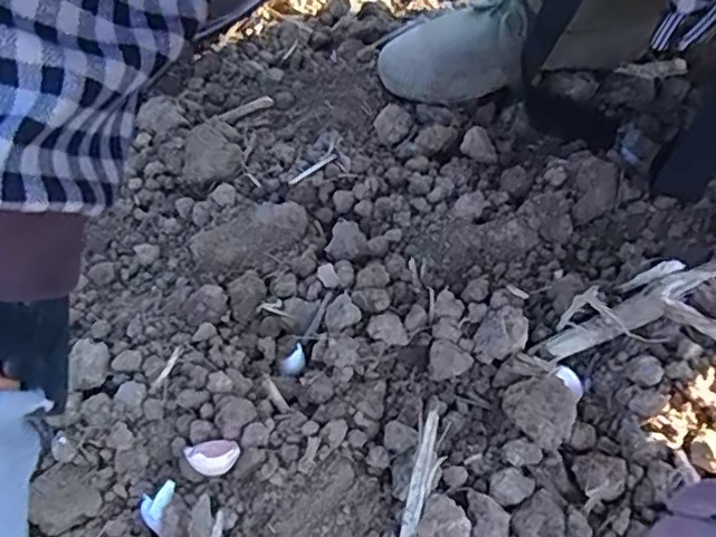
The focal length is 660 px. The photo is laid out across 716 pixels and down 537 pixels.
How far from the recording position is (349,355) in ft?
1.317

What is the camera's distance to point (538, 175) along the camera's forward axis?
0.501 m

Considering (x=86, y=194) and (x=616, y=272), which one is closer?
(x=86, y=194)

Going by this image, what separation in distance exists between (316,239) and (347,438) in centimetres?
16.1

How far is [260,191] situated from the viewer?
502 millimetres

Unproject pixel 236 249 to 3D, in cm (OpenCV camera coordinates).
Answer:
(-8.5, -1.3, 46.2)

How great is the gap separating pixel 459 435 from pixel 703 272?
7.08 inches

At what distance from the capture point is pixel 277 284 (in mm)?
445

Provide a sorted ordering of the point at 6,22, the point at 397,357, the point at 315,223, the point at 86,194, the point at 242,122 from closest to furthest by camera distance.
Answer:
the point at 6,22 → the point at 86,194 → the point at 397,357 → the point at 315,223 → the point at 242,122

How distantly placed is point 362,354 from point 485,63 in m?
0.259

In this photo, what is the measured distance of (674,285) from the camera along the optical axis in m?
0.405

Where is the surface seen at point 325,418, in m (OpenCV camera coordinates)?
(-0.019, 0.087, 0.383)

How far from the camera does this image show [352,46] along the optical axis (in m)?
0.587

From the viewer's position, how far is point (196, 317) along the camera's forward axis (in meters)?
0.431

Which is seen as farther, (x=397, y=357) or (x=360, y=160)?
(x=360, y=160)

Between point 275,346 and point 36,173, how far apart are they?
0.702ft

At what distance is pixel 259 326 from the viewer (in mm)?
431

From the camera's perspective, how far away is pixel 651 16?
54.7 centimetres

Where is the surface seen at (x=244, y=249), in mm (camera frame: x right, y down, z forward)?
(-80, -13, 462)

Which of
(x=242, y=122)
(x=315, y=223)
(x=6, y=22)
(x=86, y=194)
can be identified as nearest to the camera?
(x=6, y=22)

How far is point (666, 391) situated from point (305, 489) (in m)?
0.215

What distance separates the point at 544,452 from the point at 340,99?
334 mm
